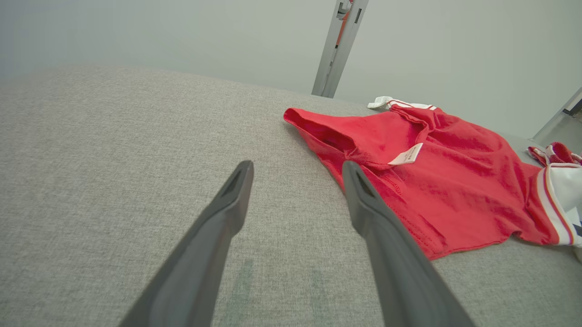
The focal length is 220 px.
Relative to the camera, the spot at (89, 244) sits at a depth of 0.135 m.
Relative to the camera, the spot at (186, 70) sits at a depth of 0.623 m.
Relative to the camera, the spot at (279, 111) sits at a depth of 0.306 m.
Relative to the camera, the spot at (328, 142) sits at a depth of 0.246 m.
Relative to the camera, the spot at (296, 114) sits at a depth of 0.254 m.
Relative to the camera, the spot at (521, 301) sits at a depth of 0.167 m.
